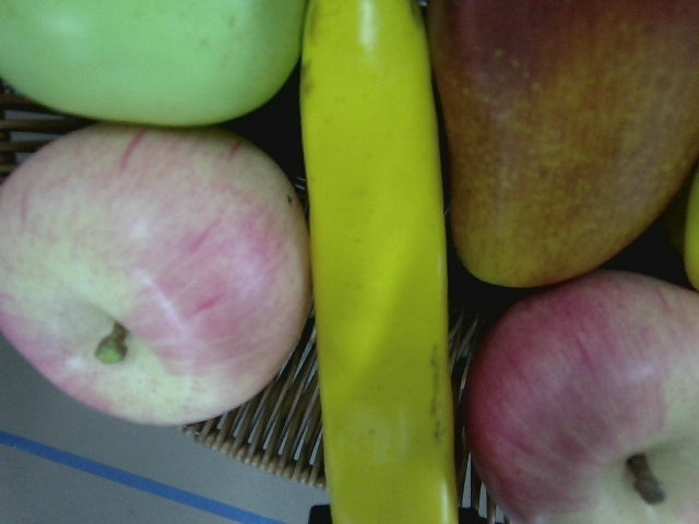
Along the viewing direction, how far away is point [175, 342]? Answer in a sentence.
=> Point [175, 342] sits about 0.118 m away.
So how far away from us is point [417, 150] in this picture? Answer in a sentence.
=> It's roughly 0.112 m from the lens.
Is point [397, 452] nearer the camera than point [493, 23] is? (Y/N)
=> N
